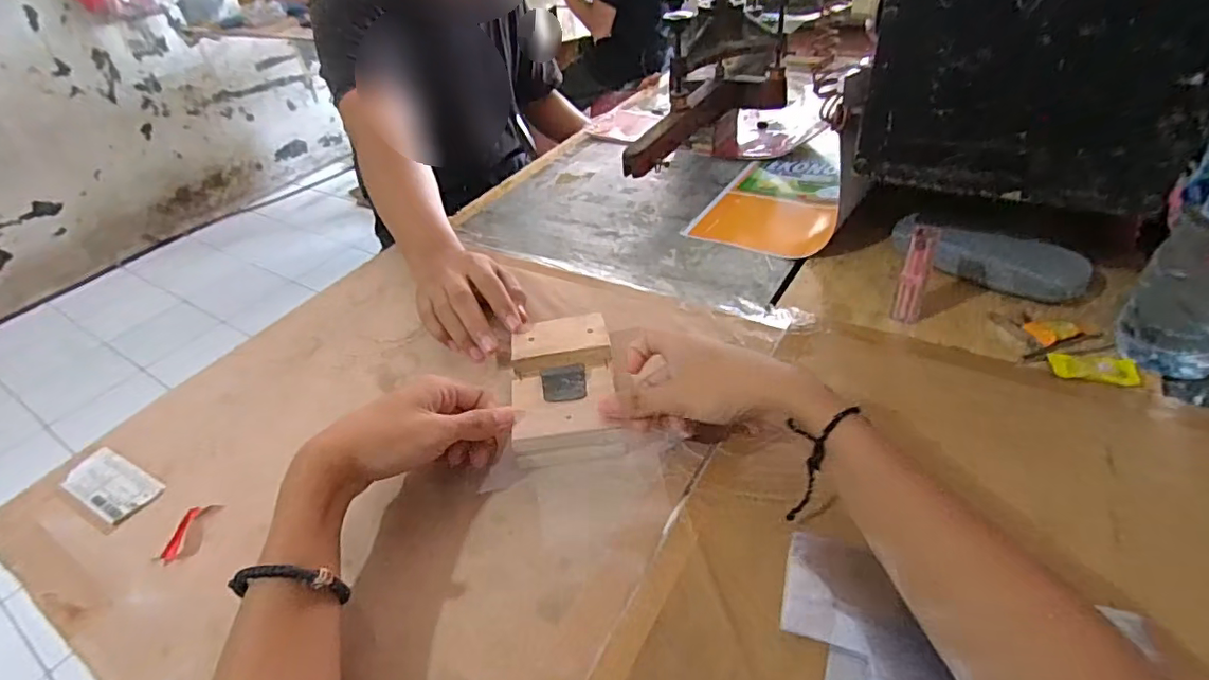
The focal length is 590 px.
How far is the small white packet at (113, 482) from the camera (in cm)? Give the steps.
Edges: (82, 460), (142, 508)
True span: about 6.0 cm
Span in pixels = sqrt((142 - 82)^2 + (508 - 460)^2) = 77 px
Distance from the camera = focal length * true span / span in pixels = 590 * 6.0 / 77 = 46.0 cm
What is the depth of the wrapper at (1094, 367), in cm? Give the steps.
Edges: (1045, 360), (1141, 373)
True span: about 7.0 cm
Span in pixels = sqrt((1141 - 1045)^2 + (373 - 360)^2) = 97 px
Distance from the camera = focal length * true span / span in pixels = 590 * 7.0 / 97 = 42.6 cm
